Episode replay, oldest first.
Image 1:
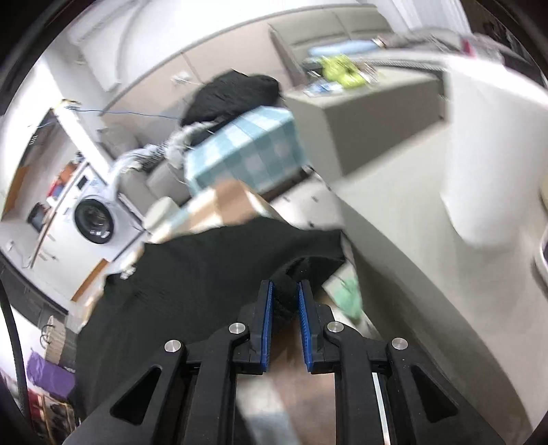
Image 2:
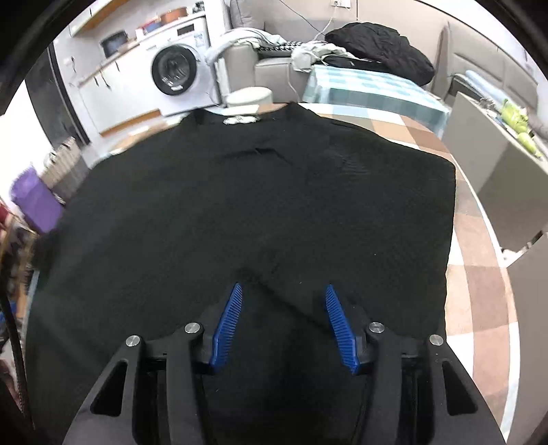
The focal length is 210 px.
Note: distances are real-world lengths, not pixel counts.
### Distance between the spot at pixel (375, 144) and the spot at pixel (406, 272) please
0.164 metres

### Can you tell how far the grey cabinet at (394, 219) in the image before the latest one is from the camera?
0.160 metres

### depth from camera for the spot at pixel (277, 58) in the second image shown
1.242 metres

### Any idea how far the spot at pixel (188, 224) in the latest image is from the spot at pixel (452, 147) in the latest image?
0.840 metres

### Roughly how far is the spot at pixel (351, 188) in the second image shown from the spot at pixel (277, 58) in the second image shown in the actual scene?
1.773 metres

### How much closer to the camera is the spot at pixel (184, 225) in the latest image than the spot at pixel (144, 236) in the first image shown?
1.629 metres

